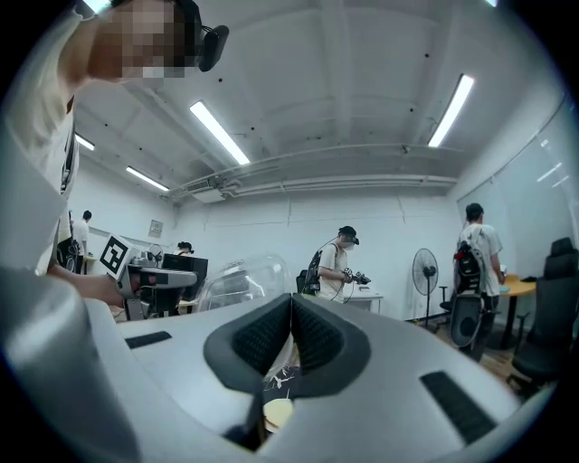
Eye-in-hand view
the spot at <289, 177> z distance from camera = 121.1 inches.
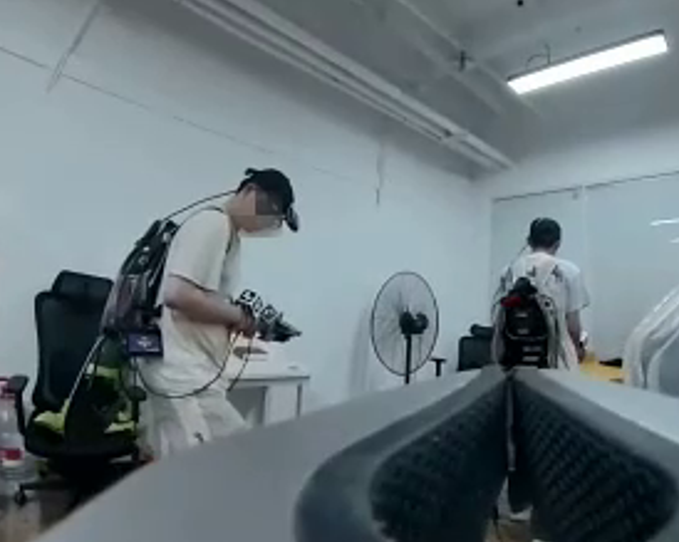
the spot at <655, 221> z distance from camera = 90.0 inches.
